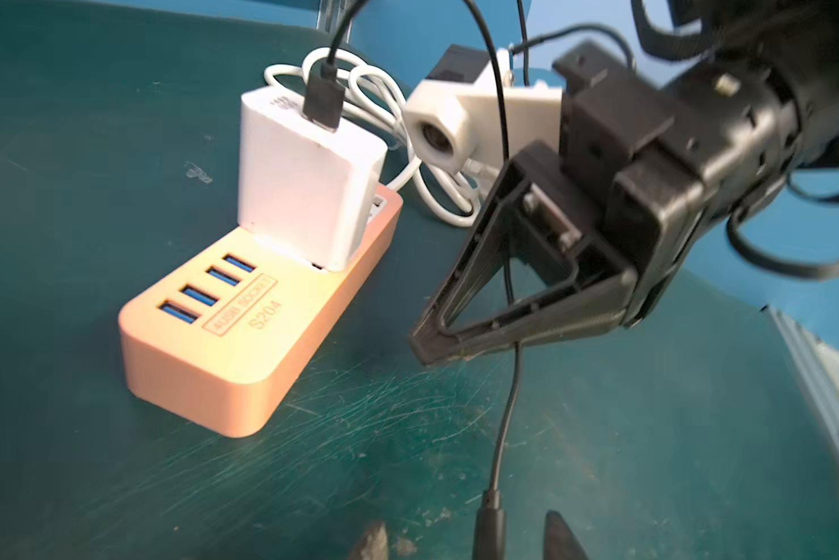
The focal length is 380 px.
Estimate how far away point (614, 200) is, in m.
0.111
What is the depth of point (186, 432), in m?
0.127
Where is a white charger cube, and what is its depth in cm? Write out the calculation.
Location: (311, 169)
Opposite edges: (268, 242), (320, 126)
Size in pixels = sqrt((320 - 268)^2 + (242 - 126)^2) = 127 px
Actual size ≈ 5.1 cm
Distance from the camera = focal length * actual size / size in pixels = 380 * 5.1 / 127 = 15.3 cm
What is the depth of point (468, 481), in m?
0.158
